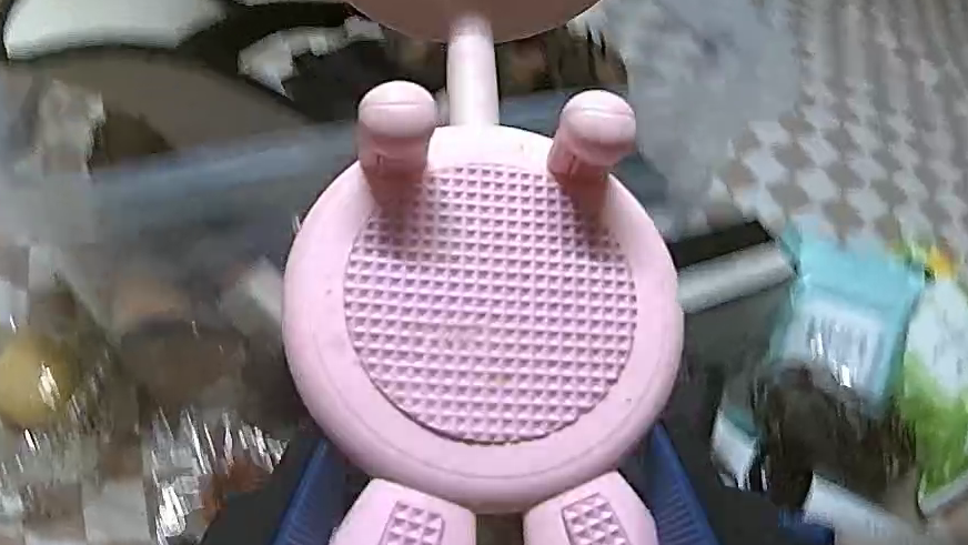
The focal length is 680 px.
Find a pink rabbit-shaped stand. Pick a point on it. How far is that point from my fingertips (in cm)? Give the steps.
Where the fingertips would meet: at (497, 422), depth ~ 13.1 cm
Pink rabbit-shaped stand: at (484, 326), depth ~ 11.3 cm
Ahead = object depth - fingertip depth = 11.3 - 13.1 = -1.8 cm
Right of the fingertips ~ -0.2 cm
Down from the fingertips ~ -2.1 cm
Distance = sqrt(ahead**2 + right**2 + down**2) = sqrt((-1.8)**2 + (-0.2)**2 + (-2.1)**2) = 2.8 cm
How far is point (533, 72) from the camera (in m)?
0.37
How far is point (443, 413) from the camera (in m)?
0.11
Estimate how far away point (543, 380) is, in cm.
11.0
